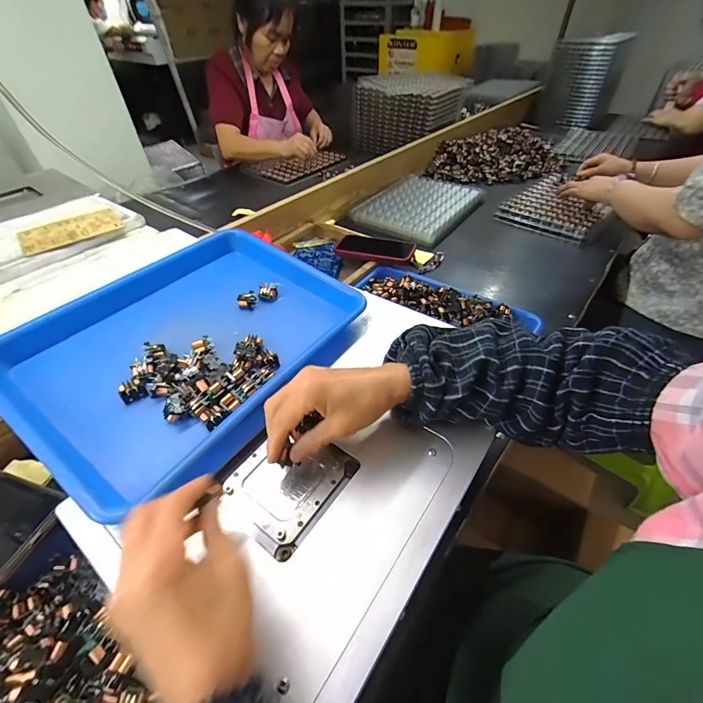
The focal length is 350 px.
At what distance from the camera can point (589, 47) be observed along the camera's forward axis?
4.679ft

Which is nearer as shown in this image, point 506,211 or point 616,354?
point 616,354

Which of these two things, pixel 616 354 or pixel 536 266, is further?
pixel 536 266

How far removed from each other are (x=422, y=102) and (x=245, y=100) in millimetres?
606

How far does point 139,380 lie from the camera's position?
344 mm

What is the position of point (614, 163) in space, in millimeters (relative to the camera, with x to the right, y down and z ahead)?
(695, -497, 927)

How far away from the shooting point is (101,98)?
144.6 centimetres

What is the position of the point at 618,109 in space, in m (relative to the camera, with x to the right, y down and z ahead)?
(1.325, -1.202, 1.738)

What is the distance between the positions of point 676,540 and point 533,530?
81.9 centimetres

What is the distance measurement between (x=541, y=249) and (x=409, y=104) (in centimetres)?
72.7

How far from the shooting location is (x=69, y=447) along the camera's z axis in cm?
30.1

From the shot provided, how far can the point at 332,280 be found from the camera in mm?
449

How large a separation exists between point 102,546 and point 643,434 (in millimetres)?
407

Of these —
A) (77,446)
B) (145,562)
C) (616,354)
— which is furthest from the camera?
(77,446)

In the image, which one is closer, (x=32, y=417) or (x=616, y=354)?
(x=616, y=354)

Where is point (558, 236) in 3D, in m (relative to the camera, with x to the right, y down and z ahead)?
(0.499, -0.277, 0.845)

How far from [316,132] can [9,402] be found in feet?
4.587

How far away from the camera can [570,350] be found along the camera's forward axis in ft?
1.002

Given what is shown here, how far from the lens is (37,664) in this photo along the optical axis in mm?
270

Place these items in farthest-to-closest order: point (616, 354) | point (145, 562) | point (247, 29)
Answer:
point (247, 29) > point (616, 354) > point (145, 562)

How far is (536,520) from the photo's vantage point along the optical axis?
35.28 inches

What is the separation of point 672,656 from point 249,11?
5.105ft

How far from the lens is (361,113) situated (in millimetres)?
1329
